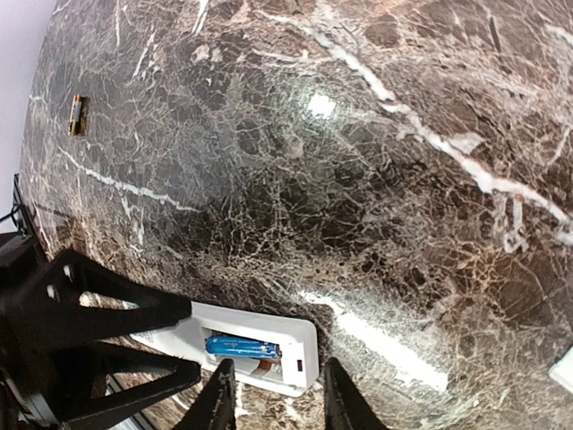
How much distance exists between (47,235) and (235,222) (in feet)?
1.240

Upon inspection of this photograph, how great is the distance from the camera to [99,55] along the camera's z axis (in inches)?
9.59

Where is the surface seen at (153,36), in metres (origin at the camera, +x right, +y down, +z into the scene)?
(-0.096, -0.137, 0.194)

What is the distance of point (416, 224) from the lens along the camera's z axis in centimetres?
11.5

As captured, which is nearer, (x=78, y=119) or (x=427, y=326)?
(x=427, y=326)

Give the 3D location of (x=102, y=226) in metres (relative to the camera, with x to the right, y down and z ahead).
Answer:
(-0.162, 0.010, 0.251)

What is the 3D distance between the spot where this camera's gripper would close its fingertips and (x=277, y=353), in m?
0.044

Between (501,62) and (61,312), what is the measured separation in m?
0.198

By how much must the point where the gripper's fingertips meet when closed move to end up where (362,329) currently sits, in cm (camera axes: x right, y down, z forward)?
(3.8, 0.0, 3.7)

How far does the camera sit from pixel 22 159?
1.463ft

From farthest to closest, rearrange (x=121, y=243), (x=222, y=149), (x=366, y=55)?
(x=121, y=243), (x=222, y=149), (x=366, y=55)

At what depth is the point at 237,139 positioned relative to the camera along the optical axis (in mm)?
158

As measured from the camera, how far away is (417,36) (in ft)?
0.345

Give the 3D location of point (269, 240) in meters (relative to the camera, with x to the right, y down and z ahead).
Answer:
(-0.004, 0.012, 0.153)

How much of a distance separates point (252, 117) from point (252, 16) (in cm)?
6.1

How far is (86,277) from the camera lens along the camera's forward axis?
0.444 feet

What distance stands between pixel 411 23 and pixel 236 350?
17.5 cm

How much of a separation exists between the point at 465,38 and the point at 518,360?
0.448 feet

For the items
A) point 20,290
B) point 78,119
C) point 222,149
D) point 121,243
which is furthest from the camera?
point 78,119

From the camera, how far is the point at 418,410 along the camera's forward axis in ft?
0.384

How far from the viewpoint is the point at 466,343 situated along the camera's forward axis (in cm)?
10.6

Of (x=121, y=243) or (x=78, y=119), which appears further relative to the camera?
(x=78, y=119)

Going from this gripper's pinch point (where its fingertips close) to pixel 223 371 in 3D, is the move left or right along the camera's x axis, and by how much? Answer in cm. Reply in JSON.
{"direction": "left", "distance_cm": 1.7}

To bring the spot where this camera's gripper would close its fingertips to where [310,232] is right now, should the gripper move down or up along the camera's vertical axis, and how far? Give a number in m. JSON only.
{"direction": "up", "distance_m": 0.044}

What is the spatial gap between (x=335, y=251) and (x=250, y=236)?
0.047 metres

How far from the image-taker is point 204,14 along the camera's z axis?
0.165m

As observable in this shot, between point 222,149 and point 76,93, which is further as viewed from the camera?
point 76,93
